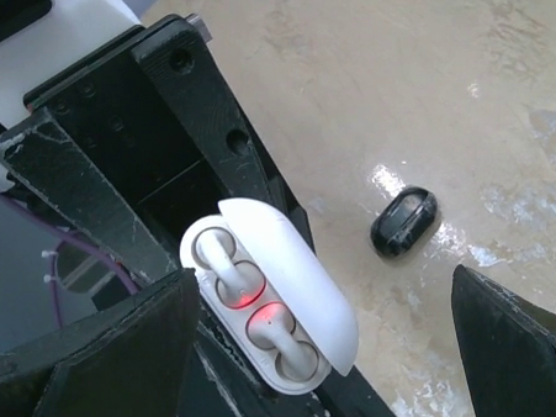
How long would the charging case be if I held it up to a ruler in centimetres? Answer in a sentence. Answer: My estimate is 6.2 centimetres.
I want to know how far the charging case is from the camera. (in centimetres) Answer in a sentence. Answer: The camera is 14.3 centimetres from the charging case.
